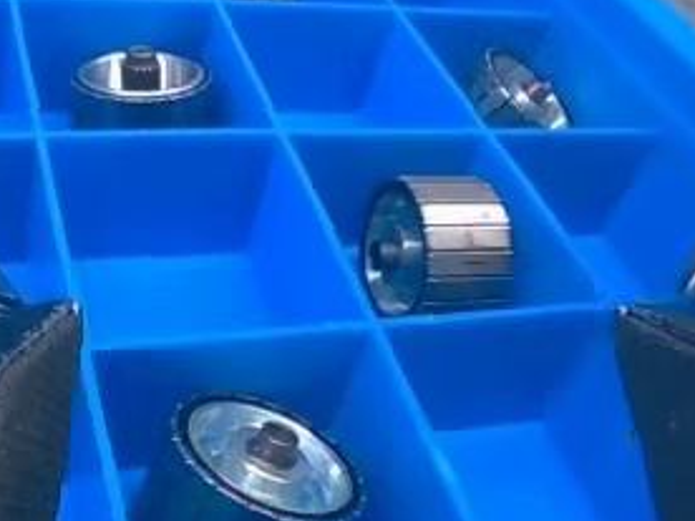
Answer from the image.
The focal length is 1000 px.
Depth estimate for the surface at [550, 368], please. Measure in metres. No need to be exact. About 0.21 m.
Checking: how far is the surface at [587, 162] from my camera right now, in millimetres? About 256 mm.
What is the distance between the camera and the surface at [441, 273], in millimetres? About 213 mm.
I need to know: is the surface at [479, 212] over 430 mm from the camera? No.
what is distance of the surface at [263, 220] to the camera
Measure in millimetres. About 223 mm.
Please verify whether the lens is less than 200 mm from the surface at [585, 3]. No.
